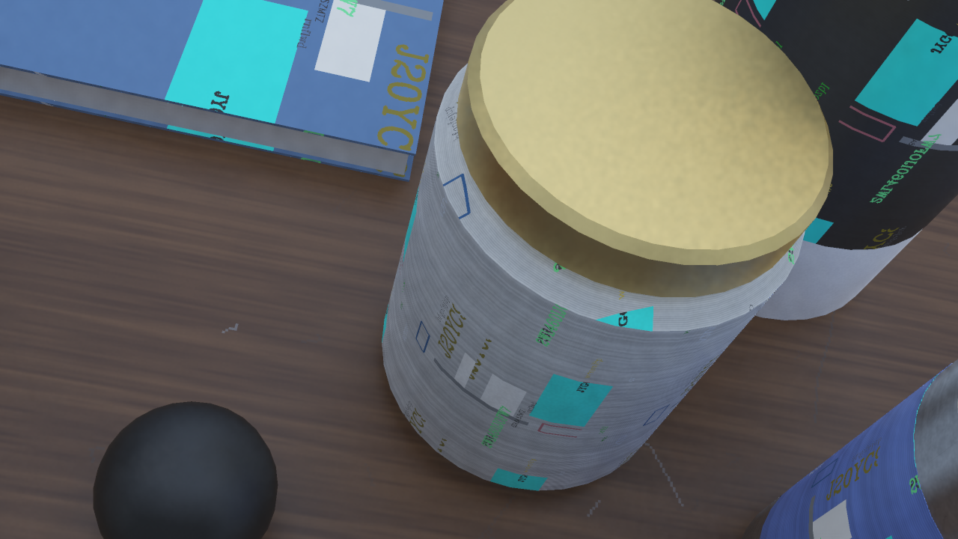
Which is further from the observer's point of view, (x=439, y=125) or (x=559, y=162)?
(x=439, y=125)

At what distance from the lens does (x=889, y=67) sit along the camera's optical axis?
0.225m

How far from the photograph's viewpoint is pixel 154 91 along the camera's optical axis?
290 mm

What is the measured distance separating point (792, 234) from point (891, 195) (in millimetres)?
91

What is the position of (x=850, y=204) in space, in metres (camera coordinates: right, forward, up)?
(0.099, 0.261, 0.017)

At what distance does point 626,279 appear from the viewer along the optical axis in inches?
7.01

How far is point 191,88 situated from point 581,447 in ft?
0.518

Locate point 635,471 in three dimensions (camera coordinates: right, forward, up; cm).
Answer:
(4.3, 27.0, -5.6)

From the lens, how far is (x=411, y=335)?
23.5 centimetres

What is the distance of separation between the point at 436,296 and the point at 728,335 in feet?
0.203

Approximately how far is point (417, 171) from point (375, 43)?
0.046 m

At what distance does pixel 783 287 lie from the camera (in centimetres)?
29.5

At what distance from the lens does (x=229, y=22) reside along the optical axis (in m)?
0.311

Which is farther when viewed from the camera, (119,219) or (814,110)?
(119,219)

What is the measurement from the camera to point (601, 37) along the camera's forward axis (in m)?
0.198

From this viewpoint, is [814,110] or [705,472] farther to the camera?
[705,472]

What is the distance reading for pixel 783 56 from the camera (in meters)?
0.207

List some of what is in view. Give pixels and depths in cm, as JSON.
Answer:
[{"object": "ball", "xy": [185, 477], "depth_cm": 20.4}]
